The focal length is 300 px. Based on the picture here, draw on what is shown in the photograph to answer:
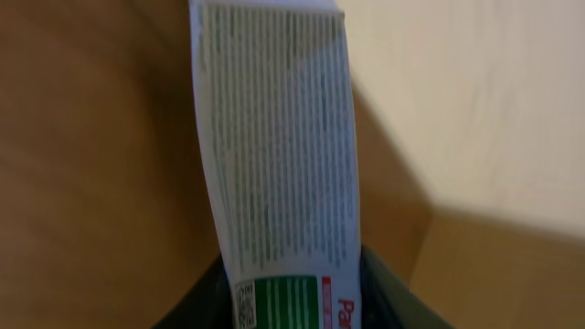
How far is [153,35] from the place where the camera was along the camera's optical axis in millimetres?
193

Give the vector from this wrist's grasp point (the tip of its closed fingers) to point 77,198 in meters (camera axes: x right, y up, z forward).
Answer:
(-0.130, 0.013, 0.085)

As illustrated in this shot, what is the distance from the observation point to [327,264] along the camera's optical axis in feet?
0.25

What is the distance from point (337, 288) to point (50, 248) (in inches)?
7.26

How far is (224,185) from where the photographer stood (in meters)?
0.08

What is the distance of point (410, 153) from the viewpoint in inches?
19.27

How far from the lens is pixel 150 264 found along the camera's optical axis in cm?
21.9

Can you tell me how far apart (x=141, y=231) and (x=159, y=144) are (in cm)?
6.4

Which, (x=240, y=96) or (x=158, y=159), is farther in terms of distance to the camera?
(x=158, y=159)

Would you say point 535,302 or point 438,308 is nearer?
point 535,302

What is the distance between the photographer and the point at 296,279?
0.08 metres

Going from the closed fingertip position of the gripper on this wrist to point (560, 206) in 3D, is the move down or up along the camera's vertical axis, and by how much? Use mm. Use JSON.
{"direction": "down", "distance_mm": 33}

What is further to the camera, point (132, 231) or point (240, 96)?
point (132, 231)

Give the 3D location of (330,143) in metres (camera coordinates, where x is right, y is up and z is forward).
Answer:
(0.011, 0.005, 0.080)

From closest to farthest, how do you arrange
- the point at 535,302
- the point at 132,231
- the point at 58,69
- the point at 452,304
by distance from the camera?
1. the point at 58,69
2. the point at 132,231
3. the point at 535,302
4. the point at 452,304

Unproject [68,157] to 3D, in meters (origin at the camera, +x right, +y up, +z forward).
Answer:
(-0.131, 0.003, 0.173)

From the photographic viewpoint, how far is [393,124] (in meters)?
0.43

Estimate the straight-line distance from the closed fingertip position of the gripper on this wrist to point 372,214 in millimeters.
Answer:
383

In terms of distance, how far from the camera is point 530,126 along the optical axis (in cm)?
32.0

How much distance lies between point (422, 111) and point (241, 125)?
1.169 ft

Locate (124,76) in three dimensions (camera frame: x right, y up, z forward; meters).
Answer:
(-0.104, 0.055, 0.186)

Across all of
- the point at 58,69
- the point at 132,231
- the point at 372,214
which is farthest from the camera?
the point at 372,214

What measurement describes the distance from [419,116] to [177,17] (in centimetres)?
31.3

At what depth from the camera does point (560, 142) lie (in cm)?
32.4

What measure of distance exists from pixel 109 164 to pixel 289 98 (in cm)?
16.1

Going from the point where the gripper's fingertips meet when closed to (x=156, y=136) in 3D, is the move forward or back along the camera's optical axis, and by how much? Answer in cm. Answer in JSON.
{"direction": "forward", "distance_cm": 11.1}

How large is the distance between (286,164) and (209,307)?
38 millimetres
